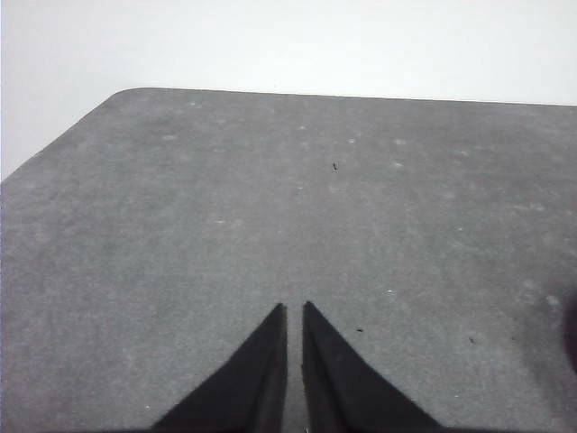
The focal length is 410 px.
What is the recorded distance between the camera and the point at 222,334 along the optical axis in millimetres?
261

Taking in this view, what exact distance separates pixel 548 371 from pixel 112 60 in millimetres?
704

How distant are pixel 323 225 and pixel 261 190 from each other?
8.6 cm

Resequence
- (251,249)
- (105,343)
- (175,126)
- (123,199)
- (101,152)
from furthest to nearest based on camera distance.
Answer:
(175,126), (101,152), (123,199), (251,249), (105,343)

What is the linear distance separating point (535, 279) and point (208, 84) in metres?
0.565

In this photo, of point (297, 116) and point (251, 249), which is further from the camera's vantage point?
point (297, 116)

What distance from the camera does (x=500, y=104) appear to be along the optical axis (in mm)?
698

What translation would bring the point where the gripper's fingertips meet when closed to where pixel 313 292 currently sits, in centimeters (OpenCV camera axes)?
(1.2, 2.5, 17.3)

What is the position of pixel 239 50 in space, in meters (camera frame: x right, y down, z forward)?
(-0.090, -0.267, 0.661)

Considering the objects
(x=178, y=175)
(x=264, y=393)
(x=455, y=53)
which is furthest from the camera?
(x=455, y=53)

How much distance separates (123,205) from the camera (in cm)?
38.4

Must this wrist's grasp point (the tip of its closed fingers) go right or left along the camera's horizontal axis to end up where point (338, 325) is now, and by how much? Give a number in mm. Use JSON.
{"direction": "right", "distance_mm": 28}

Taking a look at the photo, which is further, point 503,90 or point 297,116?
point 503,90

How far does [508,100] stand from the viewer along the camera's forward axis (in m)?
0.709

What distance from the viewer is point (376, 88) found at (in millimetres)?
695

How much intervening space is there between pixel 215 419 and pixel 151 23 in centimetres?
69.1

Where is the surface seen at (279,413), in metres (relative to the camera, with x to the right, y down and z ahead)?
(-0.004, 0.050, 0.104)

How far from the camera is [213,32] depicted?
645 millimetres

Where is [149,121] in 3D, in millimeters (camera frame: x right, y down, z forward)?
(-201, -132, 566)

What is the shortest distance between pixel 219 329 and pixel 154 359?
0.137 feet

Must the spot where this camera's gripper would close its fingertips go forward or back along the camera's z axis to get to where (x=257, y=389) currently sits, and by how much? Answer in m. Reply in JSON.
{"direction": "back", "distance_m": 0.045}

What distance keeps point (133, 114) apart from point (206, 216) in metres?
0.302

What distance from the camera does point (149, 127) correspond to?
0.547 m

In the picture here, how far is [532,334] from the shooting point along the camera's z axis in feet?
0.894

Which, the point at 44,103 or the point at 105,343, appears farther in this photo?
the point at 44,103

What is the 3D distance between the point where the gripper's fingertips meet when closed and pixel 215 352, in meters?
0.145

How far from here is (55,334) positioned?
255mm
